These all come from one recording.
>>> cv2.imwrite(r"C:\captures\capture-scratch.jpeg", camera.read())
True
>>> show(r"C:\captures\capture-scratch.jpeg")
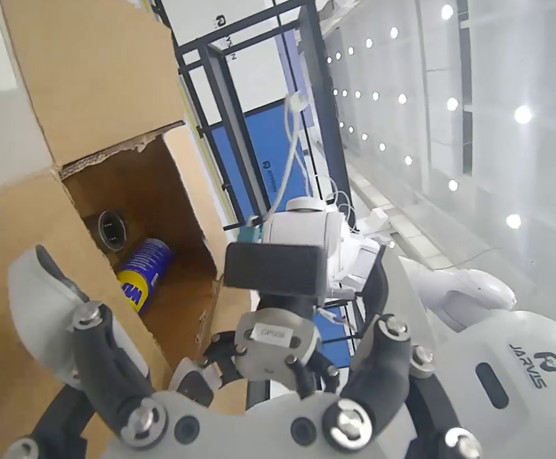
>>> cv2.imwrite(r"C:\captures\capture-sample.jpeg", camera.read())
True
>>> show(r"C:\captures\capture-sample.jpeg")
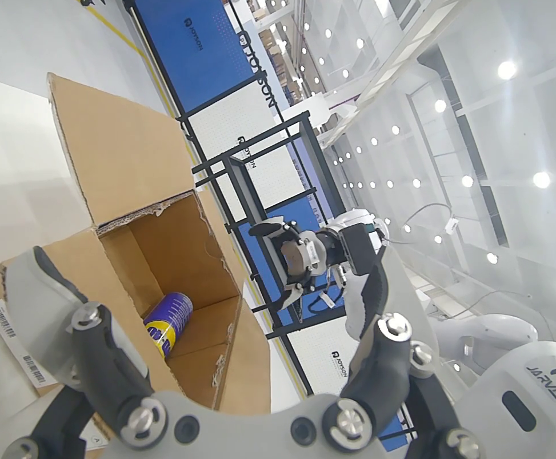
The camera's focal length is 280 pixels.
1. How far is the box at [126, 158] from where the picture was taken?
26 cm.
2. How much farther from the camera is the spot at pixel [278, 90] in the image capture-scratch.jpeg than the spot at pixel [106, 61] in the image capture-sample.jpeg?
72 cm.
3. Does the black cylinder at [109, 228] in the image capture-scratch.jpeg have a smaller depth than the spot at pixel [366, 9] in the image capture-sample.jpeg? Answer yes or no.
Yes.
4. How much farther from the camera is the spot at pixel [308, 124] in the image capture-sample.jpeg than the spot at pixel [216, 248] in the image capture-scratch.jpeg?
61 cm.
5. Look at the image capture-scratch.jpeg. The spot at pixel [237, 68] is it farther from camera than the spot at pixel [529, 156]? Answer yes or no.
No.
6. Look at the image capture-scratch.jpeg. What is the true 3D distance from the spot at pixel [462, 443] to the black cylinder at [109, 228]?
41 cm.
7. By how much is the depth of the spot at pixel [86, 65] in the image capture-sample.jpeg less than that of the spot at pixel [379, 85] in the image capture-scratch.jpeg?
397 cm.
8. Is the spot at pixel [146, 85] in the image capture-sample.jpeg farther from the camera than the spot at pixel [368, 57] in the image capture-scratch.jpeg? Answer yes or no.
No.
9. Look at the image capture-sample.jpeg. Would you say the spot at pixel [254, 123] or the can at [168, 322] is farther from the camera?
The spot at pixel [254, 123].
